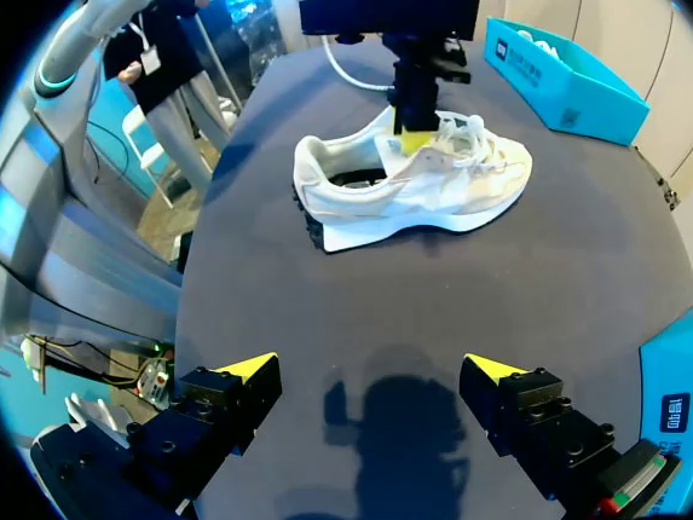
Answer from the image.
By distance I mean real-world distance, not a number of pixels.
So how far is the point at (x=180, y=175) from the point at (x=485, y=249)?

2342 millimetres

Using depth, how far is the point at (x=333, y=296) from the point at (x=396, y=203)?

119 millimetres

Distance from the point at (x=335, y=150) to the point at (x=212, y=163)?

1867 millimetres

